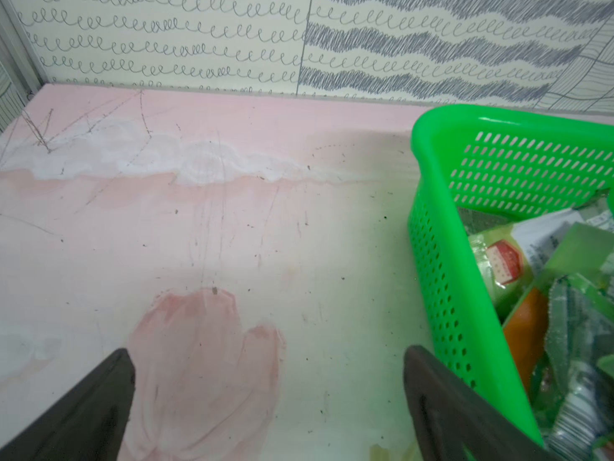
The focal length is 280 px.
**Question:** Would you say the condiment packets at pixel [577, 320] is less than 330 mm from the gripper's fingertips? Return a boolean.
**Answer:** True

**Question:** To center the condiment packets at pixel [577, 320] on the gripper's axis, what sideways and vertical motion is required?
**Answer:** Right: 164 mm / down: 32 mm

